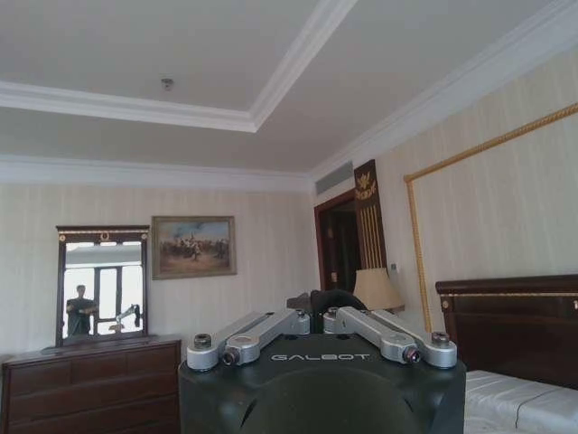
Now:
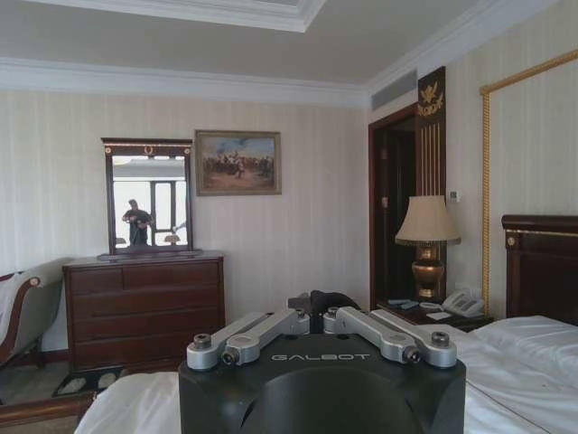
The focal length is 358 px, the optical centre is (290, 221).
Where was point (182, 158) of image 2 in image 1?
[139, 243]
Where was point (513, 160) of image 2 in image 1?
[437, 235]
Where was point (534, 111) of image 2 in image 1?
[447, 195]
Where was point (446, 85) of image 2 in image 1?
[377, 174]
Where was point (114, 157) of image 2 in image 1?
[68, 245]
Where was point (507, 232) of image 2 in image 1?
[441, 297]
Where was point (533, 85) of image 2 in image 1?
[443, 175]
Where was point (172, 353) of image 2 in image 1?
out of view
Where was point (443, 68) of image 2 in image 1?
[373, 160]
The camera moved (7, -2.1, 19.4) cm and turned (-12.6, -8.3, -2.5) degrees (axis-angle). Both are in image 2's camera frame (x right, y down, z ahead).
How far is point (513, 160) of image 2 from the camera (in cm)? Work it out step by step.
Same point in image 1: (437, 235)
Lens distortion: small
Corrected for the turn = (437, 235) rotated by (12.6, 8.3, 2.5) degrees = (506, 162)
Parallax in x = 506 - 513 = -7 px, too small to triangulate
Estimated depth ≈ 205.6 cm
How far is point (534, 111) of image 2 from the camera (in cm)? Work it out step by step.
Same point in image 1: (447, 195)
Lens distortion: small
Corrected for the turn = (447, 195) rotated by (12.6, 8.3, 2.5) degrees = (525, 117)
Parallax in x = 525 - 534 = -9 px, too small to triangulate
Estimated depth ≈ 192.5 cm
